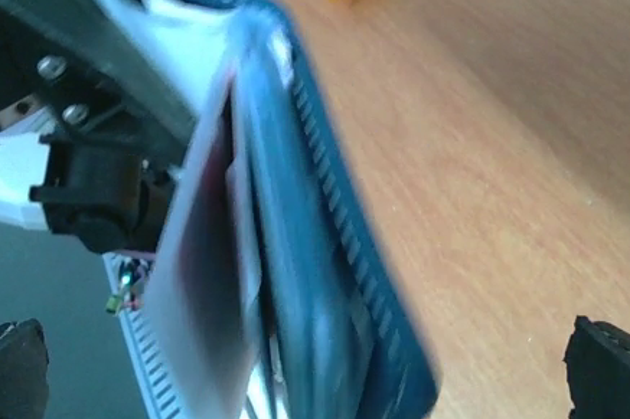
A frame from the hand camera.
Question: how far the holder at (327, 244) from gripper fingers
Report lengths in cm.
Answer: Around 2.2 cm.

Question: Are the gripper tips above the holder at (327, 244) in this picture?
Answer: No.

